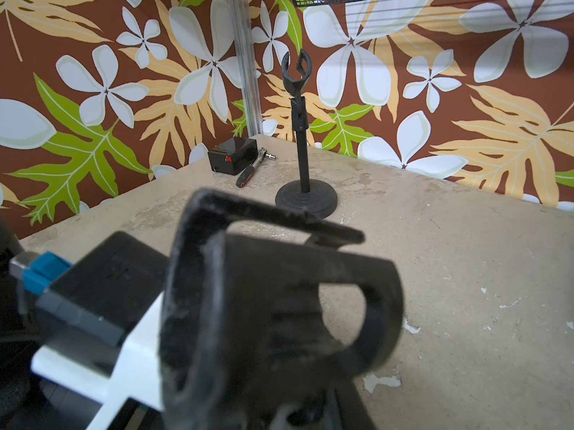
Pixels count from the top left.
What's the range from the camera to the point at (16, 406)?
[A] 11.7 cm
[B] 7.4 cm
A
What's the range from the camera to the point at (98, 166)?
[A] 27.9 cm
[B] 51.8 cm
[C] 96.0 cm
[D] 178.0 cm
B
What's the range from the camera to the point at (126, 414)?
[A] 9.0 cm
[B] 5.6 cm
A
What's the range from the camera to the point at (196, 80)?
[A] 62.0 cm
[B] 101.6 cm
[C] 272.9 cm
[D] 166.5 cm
A
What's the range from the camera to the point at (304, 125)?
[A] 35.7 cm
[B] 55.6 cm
A
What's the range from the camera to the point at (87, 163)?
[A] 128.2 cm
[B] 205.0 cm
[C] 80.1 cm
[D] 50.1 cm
D
